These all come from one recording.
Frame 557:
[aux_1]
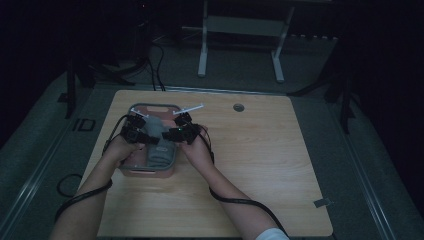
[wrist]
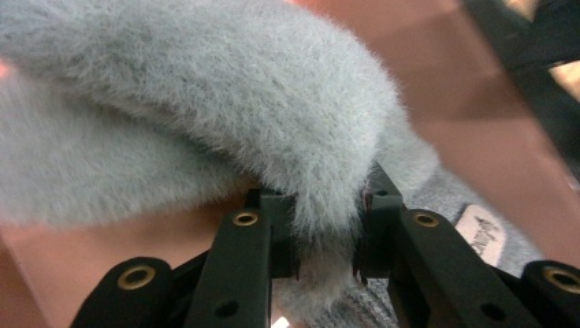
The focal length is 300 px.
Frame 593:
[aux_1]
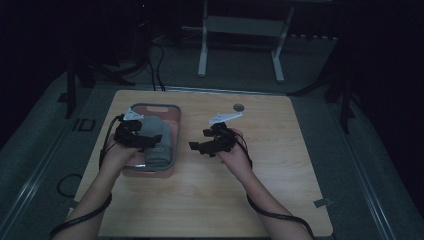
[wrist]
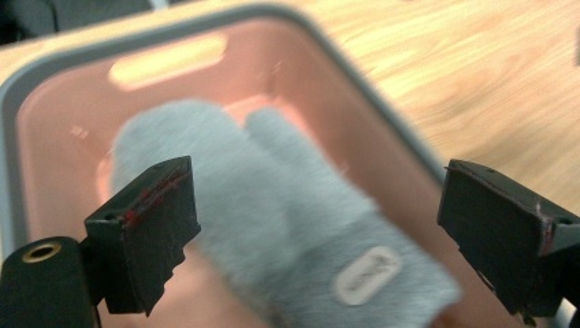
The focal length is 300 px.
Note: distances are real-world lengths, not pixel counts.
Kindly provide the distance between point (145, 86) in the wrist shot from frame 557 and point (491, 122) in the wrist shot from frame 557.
about 9 in
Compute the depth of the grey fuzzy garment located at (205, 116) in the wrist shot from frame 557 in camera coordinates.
about 3 in
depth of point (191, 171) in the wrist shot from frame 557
about 4 in
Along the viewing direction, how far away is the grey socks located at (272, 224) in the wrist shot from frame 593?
about 6 in
